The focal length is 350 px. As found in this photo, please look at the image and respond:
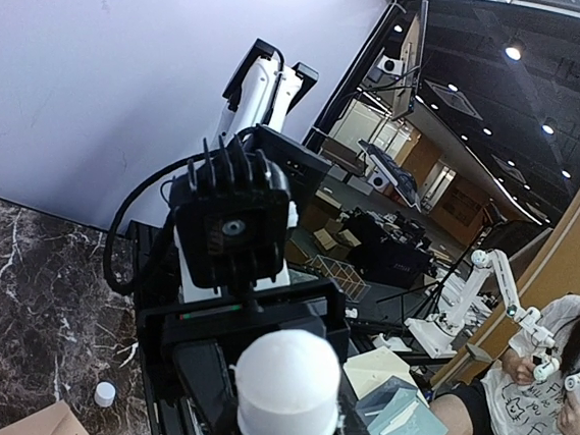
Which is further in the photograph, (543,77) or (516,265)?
(543,77)

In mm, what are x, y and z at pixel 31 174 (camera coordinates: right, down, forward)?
(-517, -88, 565)

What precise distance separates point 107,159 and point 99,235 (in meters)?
0.152

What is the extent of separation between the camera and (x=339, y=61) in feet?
2.300

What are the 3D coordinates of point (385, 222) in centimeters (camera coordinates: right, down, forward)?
(106.9, 5.5, 381.5)

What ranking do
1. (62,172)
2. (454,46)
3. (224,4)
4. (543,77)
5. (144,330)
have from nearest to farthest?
1. (144,330)
2. (224,4)
3. (62,172)
4. (543,77)
5. (454,46)

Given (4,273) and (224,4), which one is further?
(224,4)

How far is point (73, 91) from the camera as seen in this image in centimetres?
53.0

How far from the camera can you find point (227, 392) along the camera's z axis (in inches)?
4.73

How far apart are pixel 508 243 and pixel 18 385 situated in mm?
2831

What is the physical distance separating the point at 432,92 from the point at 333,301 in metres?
5.604

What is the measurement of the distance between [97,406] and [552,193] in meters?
6.195

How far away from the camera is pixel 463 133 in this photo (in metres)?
5.094

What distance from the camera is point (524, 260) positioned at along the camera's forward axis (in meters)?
2.085

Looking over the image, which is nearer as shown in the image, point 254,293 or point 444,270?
point 254,293

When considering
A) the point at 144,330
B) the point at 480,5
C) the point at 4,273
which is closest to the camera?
the point at 144,330

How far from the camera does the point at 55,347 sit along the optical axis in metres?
0.353

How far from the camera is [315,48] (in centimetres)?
66.8

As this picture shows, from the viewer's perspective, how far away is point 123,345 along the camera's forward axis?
43.0cm

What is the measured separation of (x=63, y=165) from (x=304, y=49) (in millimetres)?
539

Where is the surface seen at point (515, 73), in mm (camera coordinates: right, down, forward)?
(2546, -1622, 3162)

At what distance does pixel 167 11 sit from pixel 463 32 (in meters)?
3.889

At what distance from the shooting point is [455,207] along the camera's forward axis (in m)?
4.900
